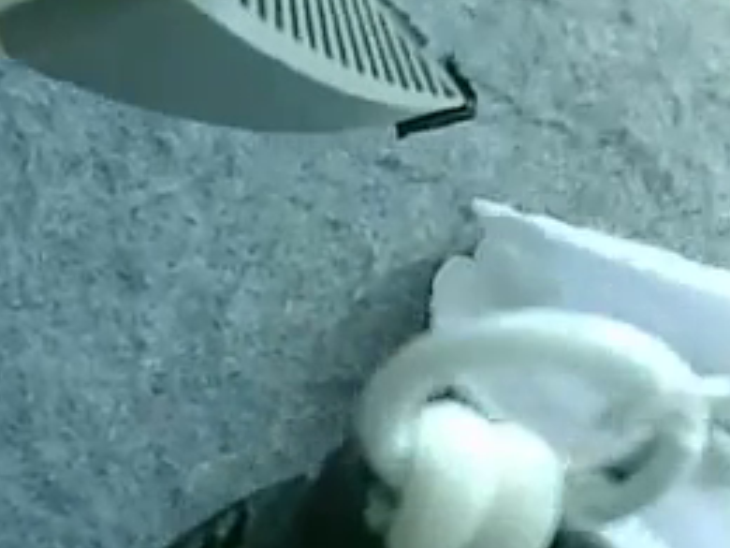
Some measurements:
Operator: For this image, determine the depth of the spot at pixel (475, 186).
Robot: Depth: 30.4 cm.
Operator: What is the depth value of the spot at pixel (43, 212)?
Robot: The depth is 28.5 cm.
Operator: By what amount is the spot at pixel (442, 234) deeper than the spot at pixel (276, 46)?
Robot: Estimated 16.7 cm.
Operator: Along the viewing direction, how far away is the spot at pixel (228, 1)?
Robot: 12.6 cm from the camera.
Operator: I'd like the distance from the camera to the spot at pixel (318, 386).
Robot: It's roughly 28.6 cm from the lens.
